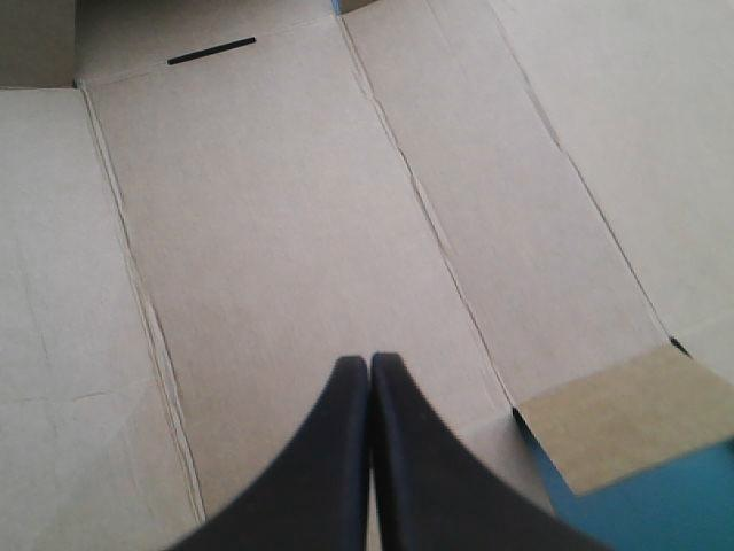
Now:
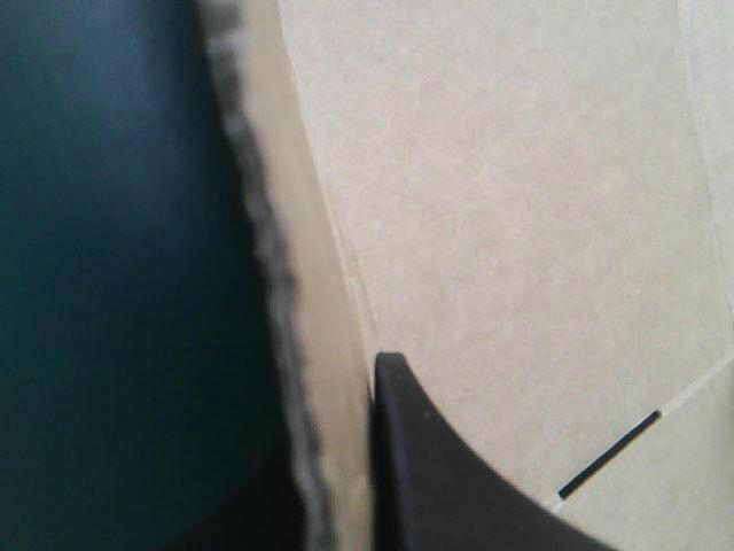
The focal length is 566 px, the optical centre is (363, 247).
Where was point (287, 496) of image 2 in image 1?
on the gripper
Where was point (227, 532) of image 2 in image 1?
on the gripper
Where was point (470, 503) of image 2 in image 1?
on the gripper
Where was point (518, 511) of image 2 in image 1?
on the gripper
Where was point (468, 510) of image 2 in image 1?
on the gripper
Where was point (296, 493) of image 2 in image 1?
on the gripper
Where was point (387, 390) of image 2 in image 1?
on the gripper
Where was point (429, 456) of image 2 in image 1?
on the gripper
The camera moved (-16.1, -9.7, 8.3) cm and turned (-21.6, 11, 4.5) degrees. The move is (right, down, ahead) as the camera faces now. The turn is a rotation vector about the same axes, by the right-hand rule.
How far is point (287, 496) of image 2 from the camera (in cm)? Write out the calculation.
In image 1: it moves with the camera, so can't triangulate
Estimated depth: about 6.9 cm
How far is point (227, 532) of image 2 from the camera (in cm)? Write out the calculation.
In image 1: it moves with the camera, so can't triangulate
Estimated depth: about 6.1 cm
